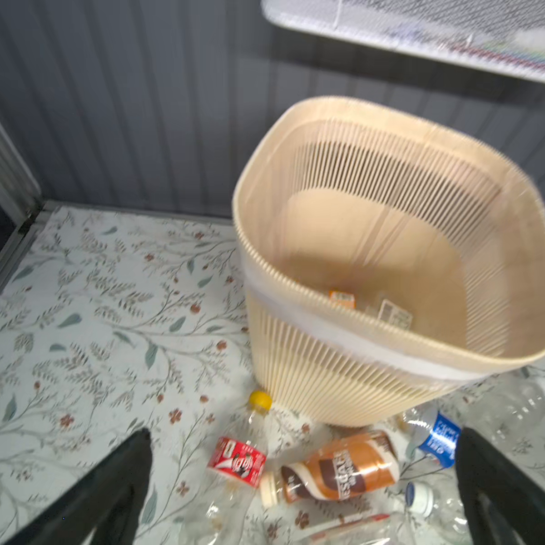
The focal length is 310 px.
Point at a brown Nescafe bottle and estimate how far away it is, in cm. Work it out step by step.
Pixel: (354, 466)
Opposite edges: (260, 495), (394, 453)
Size in pixels = √((394 - 260)² + (495 - 453)²) = 140 px
Physical size ≈ 16.0 cm
Depth = focal length · physical size / size in pixels = 310 · 16.0 / 140 = 35.4 cm
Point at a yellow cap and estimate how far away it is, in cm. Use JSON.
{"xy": [260, 398], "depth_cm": 38.7}
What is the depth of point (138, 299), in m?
0.48
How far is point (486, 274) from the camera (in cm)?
30.6
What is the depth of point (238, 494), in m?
0.36
